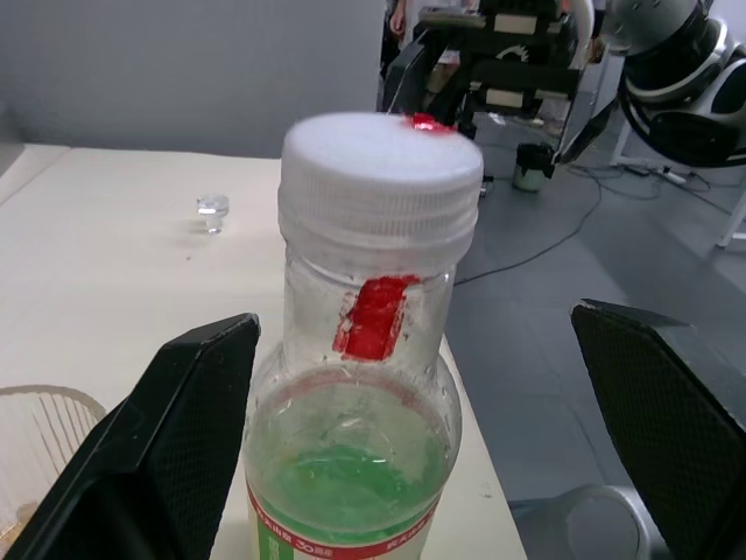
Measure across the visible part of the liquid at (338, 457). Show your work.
True size ~ 5.4 cm
Edges: (247, 457), (449, 457)
Apparent size = 449 - 247 = 202 px
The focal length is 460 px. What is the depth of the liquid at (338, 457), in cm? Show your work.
Depth = focal length * true size / apparent size = 460 * 5.4 / 202 = 12.3 cm
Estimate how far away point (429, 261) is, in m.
0.078
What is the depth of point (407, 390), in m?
0.111
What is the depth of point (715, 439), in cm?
6.0
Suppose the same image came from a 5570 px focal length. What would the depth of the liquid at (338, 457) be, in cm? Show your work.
Depth = focal length * true size / apparent size = 5570 * 5.4 / 202 = 148.9 cm
